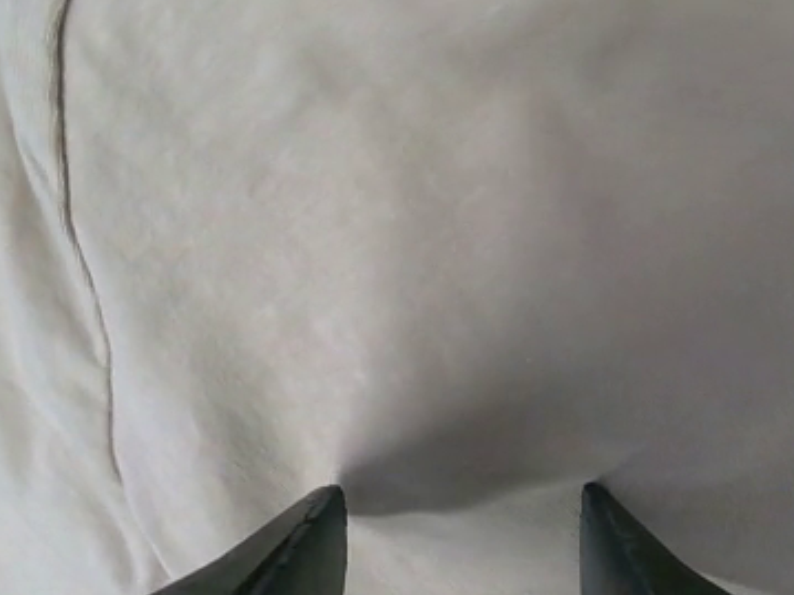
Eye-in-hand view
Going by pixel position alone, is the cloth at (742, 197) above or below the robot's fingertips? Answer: above
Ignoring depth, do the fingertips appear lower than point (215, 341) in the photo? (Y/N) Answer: Y
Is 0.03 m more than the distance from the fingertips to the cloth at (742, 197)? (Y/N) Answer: N
